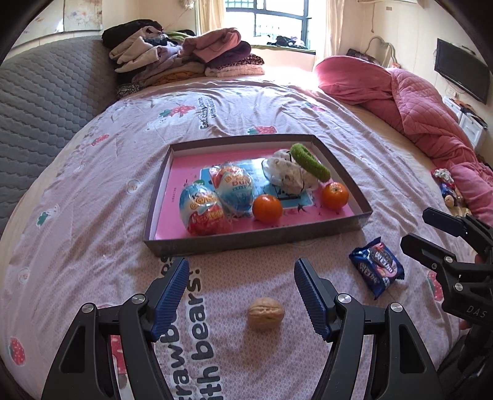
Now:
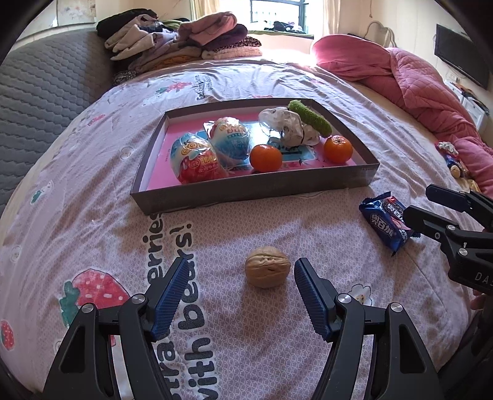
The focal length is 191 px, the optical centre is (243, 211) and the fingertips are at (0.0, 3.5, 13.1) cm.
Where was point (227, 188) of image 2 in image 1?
[231, 239]
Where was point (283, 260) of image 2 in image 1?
[278, 310]
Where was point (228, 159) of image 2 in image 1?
[233, 210]
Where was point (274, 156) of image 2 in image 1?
[275, 208]
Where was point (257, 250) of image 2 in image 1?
[258, 301]
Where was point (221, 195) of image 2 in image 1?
[226, 245]
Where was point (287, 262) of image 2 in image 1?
[281, 312]
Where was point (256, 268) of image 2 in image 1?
[257, 316]
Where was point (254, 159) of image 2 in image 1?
[257, 211]
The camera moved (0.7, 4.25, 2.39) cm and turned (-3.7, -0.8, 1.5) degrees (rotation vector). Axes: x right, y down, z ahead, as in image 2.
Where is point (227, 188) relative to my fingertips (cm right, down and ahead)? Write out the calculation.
Match in image 1: (231, 239)
Lens distortion: small
Corrected for the turn = (231, 239) rotated by (3.7, 0.8, -1.5) degrees = (234, 227)
Parallax in y = 227 - 188 = 39 px
Pixels from centre = 227 - 211 = 16 px
Depth = (focal length × move down - pixels from centre × move ahead) / parallax = (191 × 4.25 - 16 × 2.39) / 39 = (811.75 - 38.24) / 39 = 773.51 / 39 = 19.8 cm
Right of the camera = (x - centre x) × depth / focal length = (227 - 243) × 19.8 / 191 = -1.7 cm
Down from the camera = (y - centre y) × depth / focal length = (188 - 211) × 19.8 / 191 = -2.4 cm
Offset = (right, down, depth) - fingertips = (-1.7, -2.4, 19.8) - (0.0, 3.5, 13.1) = (-1.7, -5.9, 6.7) cm
Would closing now pinch that exact spot? no
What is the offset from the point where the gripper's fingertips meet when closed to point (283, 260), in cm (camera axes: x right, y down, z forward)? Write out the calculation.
Match in image 1: (278, 310)
Lens distortion: too large to triangulate
Depth by eye ≈ 13.5 cm
Right of the camera ≈ 2.9 cm
Down from the camera ≈ 3.7 cm
Offset = (right, down, depth) - fingertips = (2.9, 3.7, 13.5) - (0.0, 3.5, 13.1) = (2.9, 0.2, 0.4) cm
Would closing now pinch that exact spot? maybe
